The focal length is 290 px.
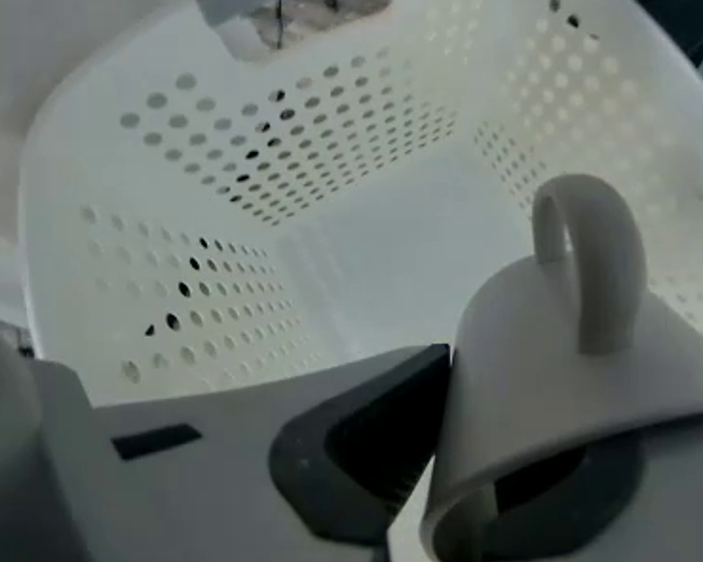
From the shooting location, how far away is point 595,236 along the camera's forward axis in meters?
0.052

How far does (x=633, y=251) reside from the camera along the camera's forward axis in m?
0.049

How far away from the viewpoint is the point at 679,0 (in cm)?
19.4

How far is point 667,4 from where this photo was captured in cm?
22.9

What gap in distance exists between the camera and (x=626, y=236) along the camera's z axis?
0.048 meters

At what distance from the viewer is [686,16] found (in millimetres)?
207

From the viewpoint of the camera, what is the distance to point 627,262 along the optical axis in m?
0.050

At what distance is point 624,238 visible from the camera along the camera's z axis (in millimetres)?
49
